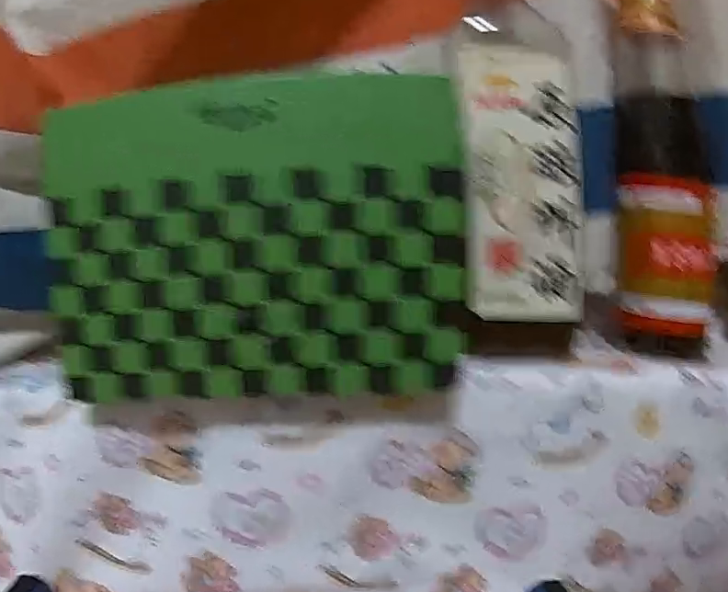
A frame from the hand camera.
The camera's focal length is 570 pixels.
Input: Which of pixel (244, 253) and pixel (495, 165) is the camera farther from?
Output: pixel (495, 165)
Input: how far is it pixel (78, 62) to pixel (253, 4)
[centimeters]
Output: about 10.5 cm
Input: Depth of pixel (549, 399) from the viewer, in centimeters?
Output: about 25.7 cm
Input: At what distance from the camera does pixel (364, 237) appear, in centimeters?
Output: about 22.3 cm
Input: What's the depth to pixel (78, 62), in centimeters?
Output: about 27.8 cm
Input: depth of pixel (253, 4)
[centimeters]
Output: about 29.8 cm
Input: What is the Euclidean distance between pixel (364, 237) and pixel (551, 503), in centimeters?
Output: about 16.3 cm
Input: What distance is pixel (551, 503) from the camera at, in centimeters?
Output: about 26.3 cm
